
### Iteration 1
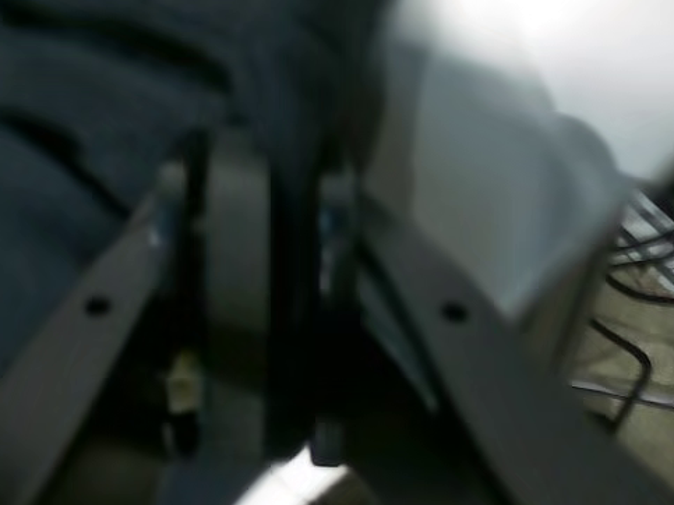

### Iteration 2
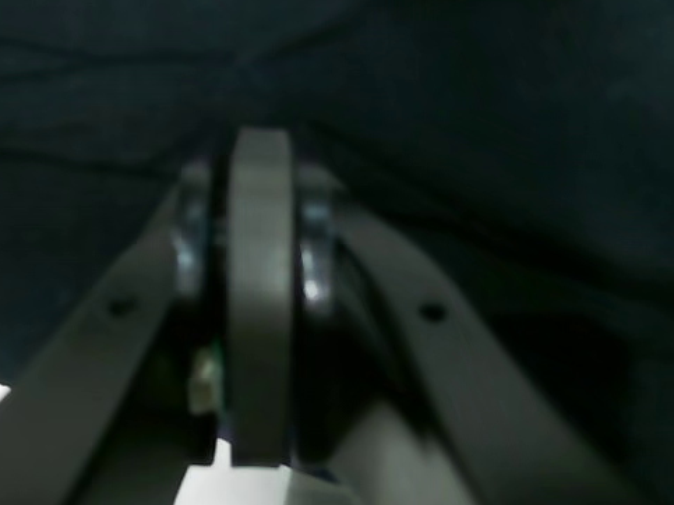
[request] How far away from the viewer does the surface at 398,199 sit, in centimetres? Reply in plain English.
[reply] Maybe 15.9 centimeters.
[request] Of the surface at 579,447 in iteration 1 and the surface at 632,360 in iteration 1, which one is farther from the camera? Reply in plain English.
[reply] The surface at 632,360 in iteration 1.
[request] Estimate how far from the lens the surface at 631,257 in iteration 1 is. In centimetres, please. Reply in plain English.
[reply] The camera is 84.2 centimeters from the surface at 631,257 in iteration 1.
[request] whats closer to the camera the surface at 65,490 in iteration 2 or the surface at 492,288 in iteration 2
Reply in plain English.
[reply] The surface at 65,490 in iteration 2, it seems.
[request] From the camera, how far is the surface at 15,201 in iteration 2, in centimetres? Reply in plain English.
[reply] Somewhere near 19.2 centimeters.
